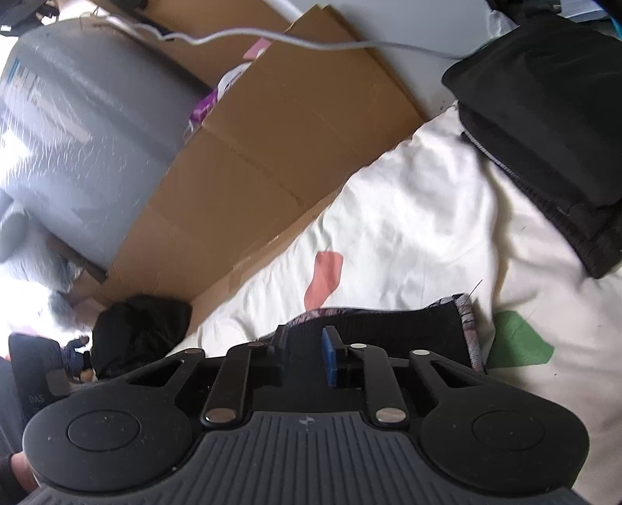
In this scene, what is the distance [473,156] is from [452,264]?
0.361 feet

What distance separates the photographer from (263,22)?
1.588 ft

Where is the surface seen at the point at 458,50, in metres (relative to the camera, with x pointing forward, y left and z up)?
(0.265, -0.198, 0.282)

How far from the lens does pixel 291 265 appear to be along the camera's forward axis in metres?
0.384

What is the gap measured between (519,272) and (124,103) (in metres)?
0.645

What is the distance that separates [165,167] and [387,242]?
0.444 m

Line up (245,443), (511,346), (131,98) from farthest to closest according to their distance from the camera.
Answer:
1. (131,98)
2. (511,346)
3. (245,443)

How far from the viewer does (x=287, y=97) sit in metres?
0.330

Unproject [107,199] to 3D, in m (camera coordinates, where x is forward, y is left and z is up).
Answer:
(0.513, 0.438, 0.141)

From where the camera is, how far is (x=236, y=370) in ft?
0.256

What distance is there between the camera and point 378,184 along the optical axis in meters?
0.305

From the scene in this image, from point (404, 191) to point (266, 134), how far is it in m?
0.213

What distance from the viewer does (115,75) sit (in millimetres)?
416

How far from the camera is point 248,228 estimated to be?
1.672 ft

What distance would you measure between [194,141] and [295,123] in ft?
0.504

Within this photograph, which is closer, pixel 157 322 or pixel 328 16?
pixel 328 16

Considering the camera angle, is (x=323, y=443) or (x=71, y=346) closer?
(x=323, y=443)

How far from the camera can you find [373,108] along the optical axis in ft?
1.114

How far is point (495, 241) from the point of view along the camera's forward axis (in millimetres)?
182

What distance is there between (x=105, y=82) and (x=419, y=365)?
669mm

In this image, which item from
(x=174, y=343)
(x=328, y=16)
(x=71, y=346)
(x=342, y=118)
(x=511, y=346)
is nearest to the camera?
(x=511, y=346)

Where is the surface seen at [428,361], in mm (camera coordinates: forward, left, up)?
(82, -38, -31)
